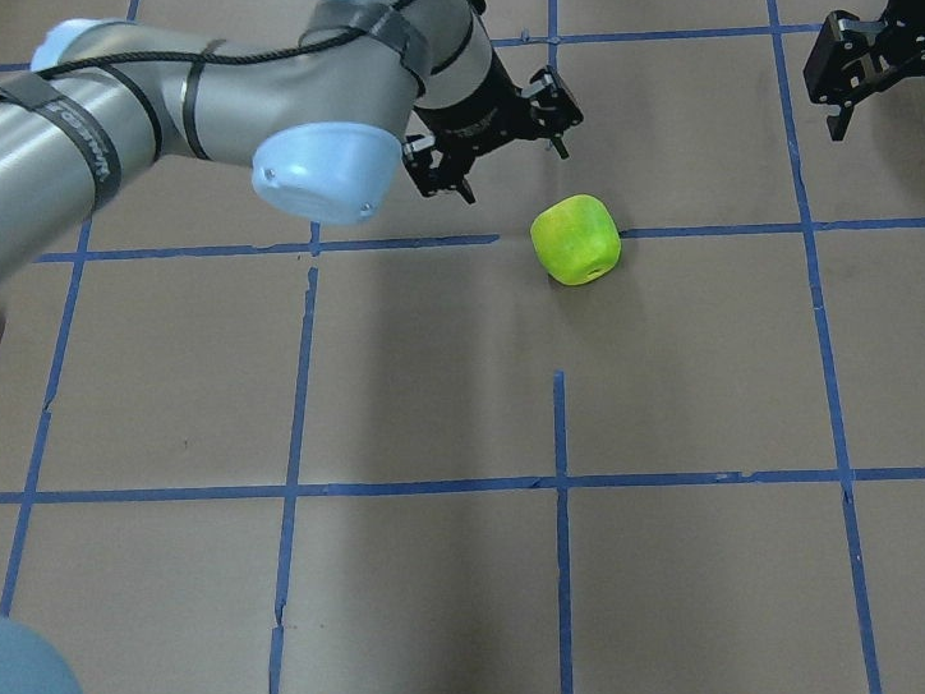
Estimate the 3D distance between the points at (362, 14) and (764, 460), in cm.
51.8
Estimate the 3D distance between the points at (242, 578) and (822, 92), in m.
0.613
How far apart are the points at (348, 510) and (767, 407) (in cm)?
38.4
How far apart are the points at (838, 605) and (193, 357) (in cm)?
61.9
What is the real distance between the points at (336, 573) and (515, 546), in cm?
15.5
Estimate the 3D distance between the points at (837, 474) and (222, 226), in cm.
63.4
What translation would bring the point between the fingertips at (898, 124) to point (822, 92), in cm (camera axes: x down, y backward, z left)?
-1.4, 4.9, 7.1
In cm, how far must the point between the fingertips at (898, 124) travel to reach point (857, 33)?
11.1
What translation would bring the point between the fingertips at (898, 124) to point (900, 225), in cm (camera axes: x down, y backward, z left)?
6.6, -22.7, -9.3
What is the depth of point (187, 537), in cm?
78.2
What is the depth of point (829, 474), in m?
0.776
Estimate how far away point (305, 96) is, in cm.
49.6
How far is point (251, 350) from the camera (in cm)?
85.6
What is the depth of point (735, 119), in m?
0.927
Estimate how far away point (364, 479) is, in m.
0.797
